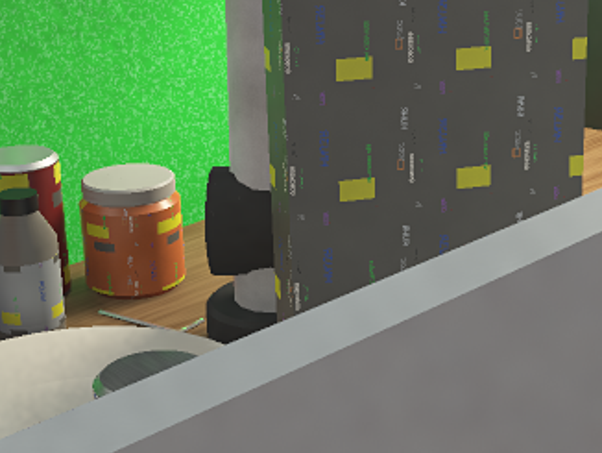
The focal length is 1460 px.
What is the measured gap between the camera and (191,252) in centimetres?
129.7

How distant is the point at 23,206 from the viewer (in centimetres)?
107.7

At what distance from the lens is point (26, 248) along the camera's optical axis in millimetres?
1077

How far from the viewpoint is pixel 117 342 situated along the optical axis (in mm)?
1077

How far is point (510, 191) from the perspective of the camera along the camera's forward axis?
0.944 m

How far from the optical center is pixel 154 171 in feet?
3.970

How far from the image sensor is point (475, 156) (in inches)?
36.63

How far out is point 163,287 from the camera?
47.08 inches

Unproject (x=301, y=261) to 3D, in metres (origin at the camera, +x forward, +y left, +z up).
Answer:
(0.925, -0.001, -0.022)

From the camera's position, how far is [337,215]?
3.022 feet
